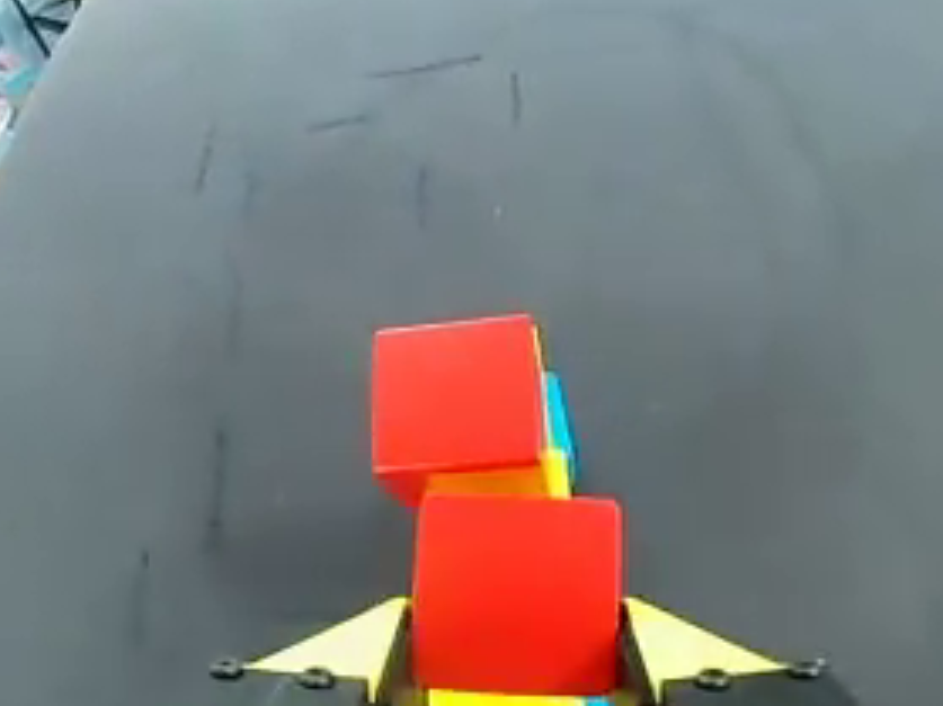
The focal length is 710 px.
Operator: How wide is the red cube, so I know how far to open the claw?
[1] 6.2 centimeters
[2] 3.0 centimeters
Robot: [2]
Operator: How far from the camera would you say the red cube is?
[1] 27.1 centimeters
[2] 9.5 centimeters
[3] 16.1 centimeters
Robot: [2]
